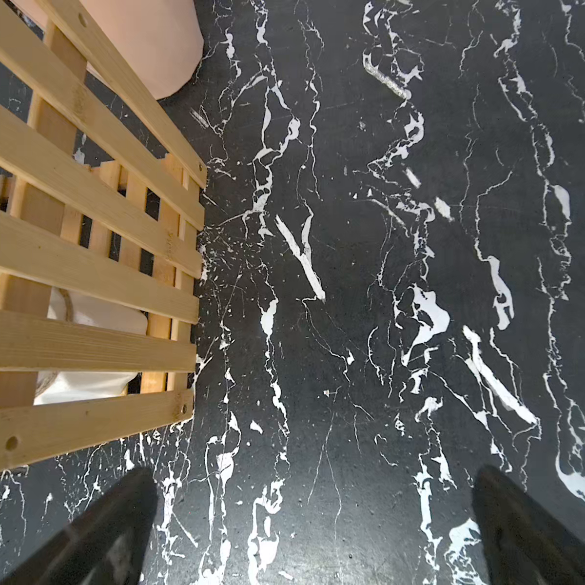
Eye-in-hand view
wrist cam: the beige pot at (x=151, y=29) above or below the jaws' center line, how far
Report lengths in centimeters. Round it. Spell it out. fifteen centimetres up
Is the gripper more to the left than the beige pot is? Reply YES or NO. NO
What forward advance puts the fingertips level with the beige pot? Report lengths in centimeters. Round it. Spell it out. twenty-six centimetres
